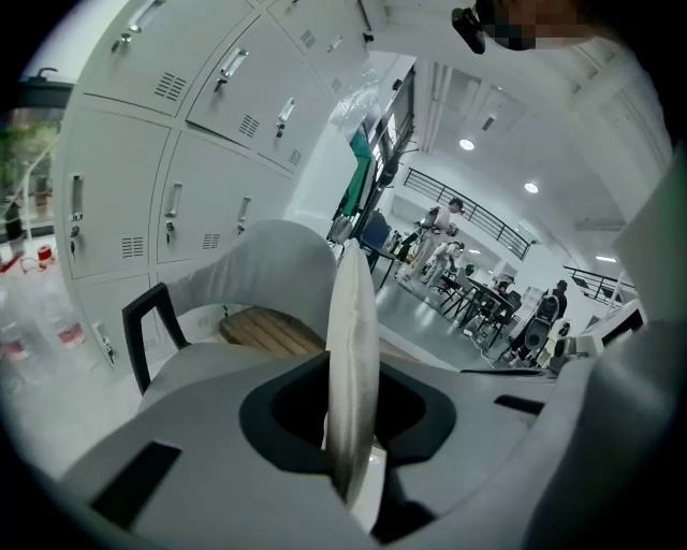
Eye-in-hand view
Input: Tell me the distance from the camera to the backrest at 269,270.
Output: 1.5 feet
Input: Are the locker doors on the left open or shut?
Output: They look shut.
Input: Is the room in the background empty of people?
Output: No, there are people standing in the background.
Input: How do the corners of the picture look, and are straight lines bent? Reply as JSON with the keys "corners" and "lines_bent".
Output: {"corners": "dark", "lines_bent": true}
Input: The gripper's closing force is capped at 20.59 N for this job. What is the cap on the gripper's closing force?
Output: The closing force is capped at 20.59 N.
